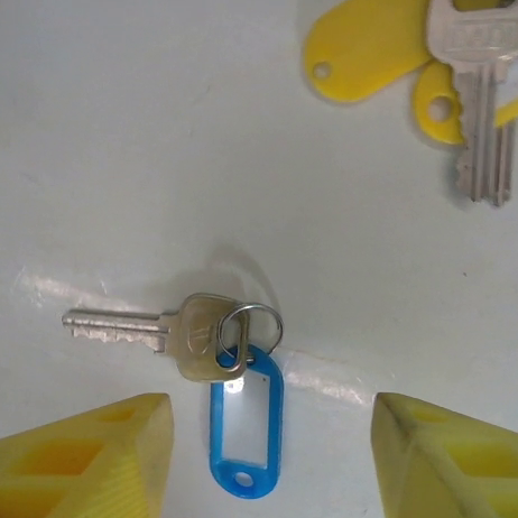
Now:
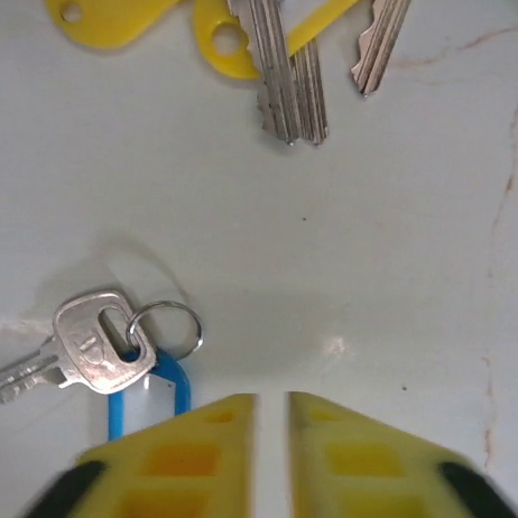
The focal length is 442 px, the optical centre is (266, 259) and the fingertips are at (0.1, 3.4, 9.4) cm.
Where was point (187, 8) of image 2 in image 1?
[414, 80]
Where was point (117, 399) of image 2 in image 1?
[218, 389]
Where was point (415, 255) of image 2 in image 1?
out of view
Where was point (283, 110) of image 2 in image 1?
[477, 172]
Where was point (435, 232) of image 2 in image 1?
out of view
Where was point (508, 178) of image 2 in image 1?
out of view
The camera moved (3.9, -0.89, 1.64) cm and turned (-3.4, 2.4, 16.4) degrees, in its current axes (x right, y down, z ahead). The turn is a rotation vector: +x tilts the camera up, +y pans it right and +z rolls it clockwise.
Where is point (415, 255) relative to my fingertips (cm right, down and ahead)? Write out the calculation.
Match in image 1: out of view, so can't triangulate
Estimated depth ≈ 11.1 cm
Right of the camera = (x − centre x) × depth ÷ focal length = (415 − 266) × 11.1 ÷ 442 = 3.7 cm
Down from the camera = (y − centre y) × depth ÷ focal length = (255 − 259) × 11.1 ÷ 442 = -0.1 cm
From the fingertips = (right, down, depth) − fingertips = (3.7, -0.1, 11.1) − (0.1, 3.4, 9.4) = (3.6, -3.5, 1.7) cm
Would closing now pinch that exact spot? no
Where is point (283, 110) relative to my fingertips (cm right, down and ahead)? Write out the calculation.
Match in image 1: (477, 172)
Lens distortion: small
Corrected for the turn = (477, 172) rotated by (3.4, -2.4, -16.4) degrees = (422, 93)
Parallax in x = 422 − 283 = 139 px
Pixels from centre = 422 − 266 = 156 px
Depth = (focal length × move right − pixels from centre × move ahead) ÷ parallax = (442 × 3.9 − 156 × 1.64) ÷ 139 = (1723.8 − 255.84) ÷ 139 = 1467.96 ÷ 139 = 10.6 cm
Right of the camera = (x − centre x) × depth ÷ focal length = (283 − 266) × 10.6 ÷ 442 = 0.4 cm
Down from the camera = (y − centre y) × depth ÷ focal length = (110 − 259) × 10.6 ÷ 442 = -3.6 cm
From the fingertips = (right, down, depth) − fingertips = (0.4, -3.6, 10.6) − (0.1, 3.4, 9.4) = (0.3, -7.0, 1.2) cm
Would closing now pinch that exact spot? no
